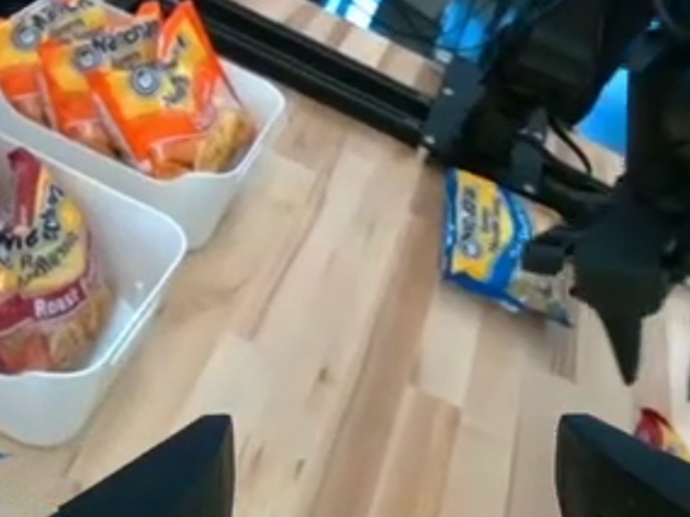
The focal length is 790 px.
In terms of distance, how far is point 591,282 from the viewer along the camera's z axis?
1.451ft

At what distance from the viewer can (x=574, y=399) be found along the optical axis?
61.8 centimetres

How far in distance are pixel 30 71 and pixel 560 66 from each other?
43.1 cm

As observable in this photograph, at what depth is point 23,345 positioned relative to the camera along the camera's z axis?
40.1 centimetres

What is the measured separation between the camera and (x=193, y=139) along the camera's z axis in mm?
543

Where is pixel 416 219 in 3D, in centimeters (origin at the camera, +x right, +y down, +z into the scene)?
(6.3, -3.3, 70.8)

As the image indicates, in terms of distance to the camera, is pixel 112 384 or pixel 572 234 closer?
pixel 112 384

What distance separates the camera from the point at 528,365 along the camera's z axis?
627 millimetres

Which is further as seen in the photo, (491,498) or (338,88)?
(338,88)

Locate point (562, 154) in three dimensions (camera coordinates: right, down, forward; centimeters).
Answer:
(23.8, -11.3, 88.0)

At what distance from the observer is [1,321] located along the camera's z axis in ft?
1.279

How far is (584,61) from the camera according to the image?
27.05 inches

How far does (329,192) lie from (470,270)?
0.463ft

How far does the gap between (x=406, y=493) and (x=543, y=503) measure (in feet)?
0.341

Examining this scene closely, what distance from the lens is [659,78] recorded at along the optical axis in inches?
17.48

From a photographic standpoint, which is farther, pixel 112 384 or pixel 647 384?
pixel 647 384

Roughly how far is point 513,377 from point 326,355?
157mm

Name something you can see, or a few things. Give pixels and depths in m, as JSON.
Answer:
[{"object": "bins", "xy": [108, 258], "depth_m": 0.495}]
